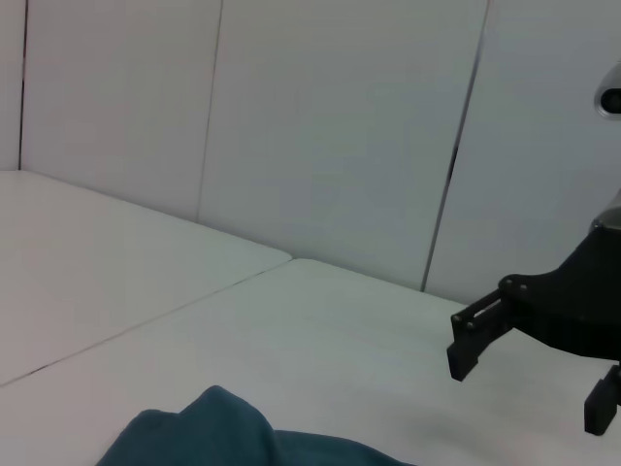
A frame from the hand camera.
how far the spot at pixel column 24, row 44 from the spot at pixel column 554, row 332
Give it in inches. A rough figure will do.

41 inches

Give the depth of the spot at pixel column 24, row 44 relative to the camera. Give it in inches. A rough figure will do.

42 inches

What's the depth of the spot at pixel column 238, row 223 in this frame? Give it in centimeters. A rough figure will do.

95 centimeters

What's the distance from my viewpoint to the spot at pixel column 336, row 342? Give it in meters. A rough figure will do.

0.61 meters

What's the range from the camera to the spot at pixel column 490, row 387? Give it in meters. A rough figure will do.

0.58 meters

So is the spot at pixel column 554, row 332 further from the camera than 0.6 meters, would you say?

nope

